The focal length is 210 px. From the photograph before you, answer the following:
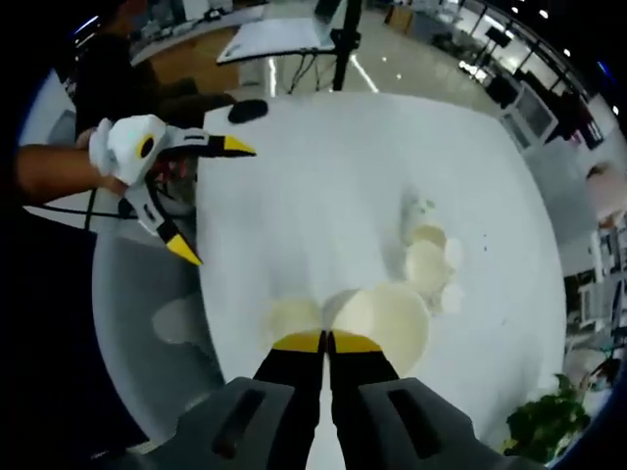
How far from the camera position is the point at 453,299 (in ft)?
0.83

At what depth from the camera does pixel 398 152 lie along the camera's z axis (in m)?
0.42

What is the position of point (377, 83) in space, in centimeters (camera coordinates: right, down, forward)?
(57.8, -166.2, 172.3)

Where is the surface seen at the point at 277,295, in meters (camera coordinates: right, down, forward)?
(-0.072, 0.089, 0.311)

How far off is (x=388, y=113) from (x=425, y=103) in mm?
196

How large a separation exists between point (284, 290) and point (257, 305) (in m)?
0.05

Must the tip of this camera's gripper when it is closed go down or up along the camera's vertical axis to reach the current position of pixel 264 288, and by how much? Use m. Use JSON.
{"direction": "down", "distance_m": 0.024}

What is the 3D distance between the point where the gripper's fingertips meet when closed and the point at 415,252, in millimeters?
186

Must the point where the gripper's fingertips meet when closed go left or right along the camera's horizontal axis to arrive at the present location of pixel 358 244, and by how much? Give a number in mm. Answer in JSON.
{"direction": "right", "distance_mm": 47}

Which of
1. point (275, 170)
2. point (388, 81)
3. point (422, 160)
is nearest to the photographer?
point (275, 170)

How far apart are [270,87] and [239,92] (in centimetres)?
27.9

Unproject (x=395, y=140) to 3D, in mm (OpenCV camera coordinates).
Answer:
(168, -230, 430)

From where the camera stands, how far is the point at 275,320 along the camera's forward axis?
219mm

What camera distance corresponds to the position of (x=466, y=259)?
14.39 inches

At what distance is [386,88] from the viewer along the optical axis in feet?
5.66

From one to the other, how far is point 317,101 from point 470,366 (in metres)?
0.72

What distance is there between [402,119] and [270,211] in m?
0.42

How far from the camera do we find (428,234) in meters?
0.31

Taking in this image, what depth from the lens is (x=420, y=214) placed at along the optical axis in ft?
1.03

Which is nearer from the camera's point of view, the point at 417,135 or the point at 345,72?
the point at 417,135

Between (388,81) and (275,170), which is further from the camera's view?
(388,81)

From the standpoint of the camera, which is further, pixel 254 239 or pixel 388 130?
pixel 388 130

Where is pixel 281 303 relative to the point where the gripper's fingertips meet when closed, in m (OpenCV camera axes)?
(-0.059, 0.019, 0.098)

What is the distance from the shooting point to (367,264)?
1.116 feet

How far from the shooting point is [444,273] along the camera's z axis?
268mm

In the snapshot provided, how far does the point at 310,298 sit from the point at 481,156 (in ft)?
2.12

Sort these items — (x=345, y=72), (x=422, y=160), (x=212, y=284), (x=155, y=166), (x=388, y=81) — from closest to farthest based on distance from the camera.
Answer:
1. (x=155, y=166)
2. (x=212, y=284)
3. (x=422, y=160)
4. (x=345, y=72)
5. (x=388, y=81)
